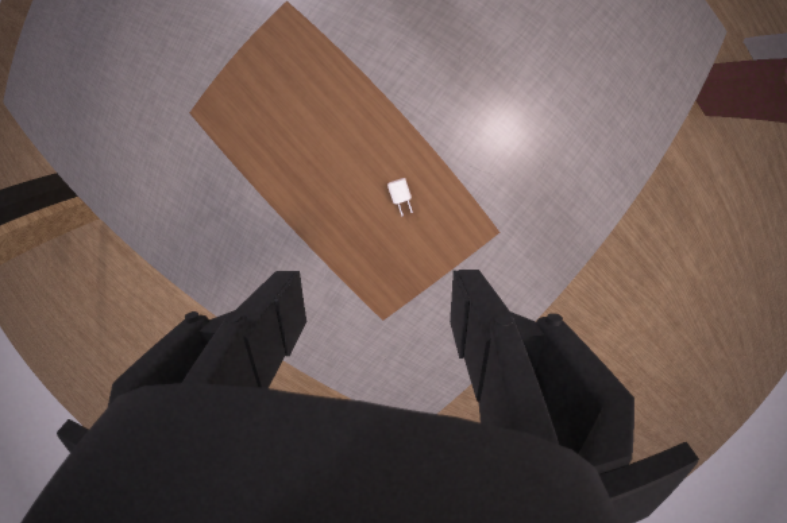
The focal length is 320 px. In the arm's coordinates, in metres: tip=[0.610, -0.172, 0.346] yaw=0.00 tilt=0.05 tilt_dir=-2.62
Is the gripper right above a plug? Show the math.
Plug: pixel (400, 192)
Going straight down, the gripper lands at: (402, 189)
Offset right in the picture ≈ -0.002 m
Offset up in the picture ≈ -0.003 m
Picture right, in the arm's axes = (cos(yaw), sin(yaw)) = (cos(0.00), sin(0.00)) = (1.000, 0.000)
Picture up, in the arm's axes = (-sin(yaw), cos(yaw)) = (0.000, 1.000)
Move = offset right * picture right + offset up * picture up = -0.002 * (1.000, 0.000) + (-0.003) * (0.000, 1.000) = (-0.002, -0.003) m
Target = tip + move = (0.610, -0.172) + (-0.002, -0.003) = (0.608, -0.175) m
Length of the move = sqrt((-0.002)^2 + (-0.003)^2) = 0.004 m
Lined up (within 0.02 m)? 0.004 < 0.02, so yes
